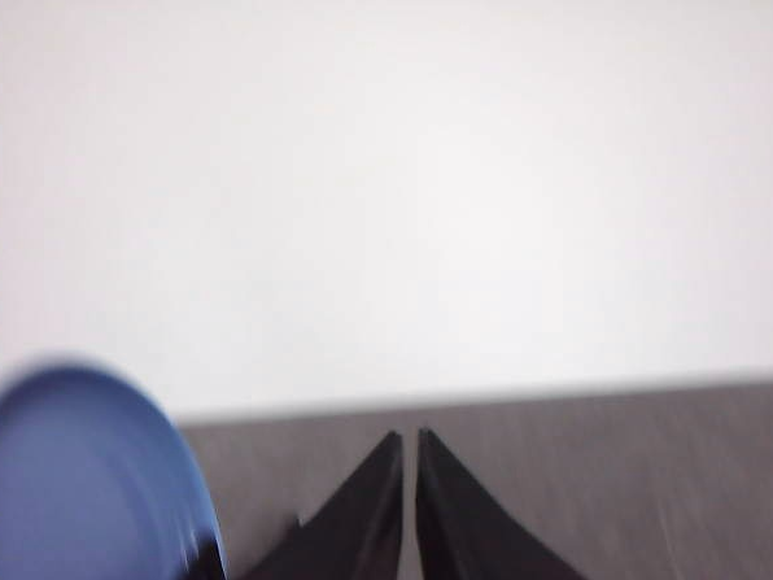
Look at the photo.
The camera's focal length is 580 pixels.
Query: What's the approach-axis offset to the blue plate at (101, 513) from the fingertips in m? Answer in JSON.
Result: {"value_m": 0.175}
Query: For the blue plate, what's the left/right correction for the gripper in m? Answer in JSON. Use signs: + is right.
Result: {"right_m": -0.180}
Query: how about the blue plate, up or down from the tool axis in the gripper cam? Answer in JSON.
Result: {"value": "down"}
